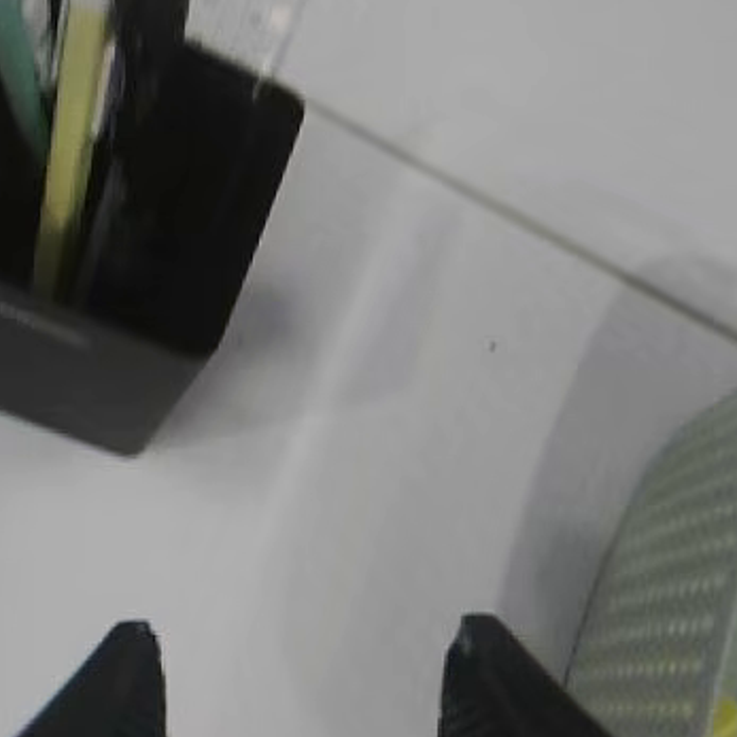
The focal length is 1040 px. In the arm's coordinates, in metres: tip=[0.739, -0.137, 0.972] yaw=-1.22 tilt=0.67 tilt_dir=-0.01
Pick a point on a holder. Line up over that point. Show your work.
Holder: pixel (96, 370)
Going straight down, the gripper lands at: (110, 644)
Error right in the picture ~ -0.013 m
Error up in the picture ~ 0.062 m
Picture right, in the arm's axes = (cos(yaw), sin(yaw)) = (cos(-1.22), sin(-1.22)) = (0.344, -0.939)
Picture up, in the arm's axes = (-sin(yaw), cos(yaw)) = (0.939, 0.344)
Move = error right * picture right + error up * picture up = -0.013 * (0.344, -0.939) + 0.062 * (0.939, 0.344) = (0.054, 0.034) m
Goal = tip + move = (0.739, -0.137) + (0.054, 0.034) = (0.793, -0.103) m
Length of the move = sqrt(0.054**2 + 0.034**2) = 0.064 m
Lined up to begin with (within 0.02 m)? 0.064 >= 0.02, so no
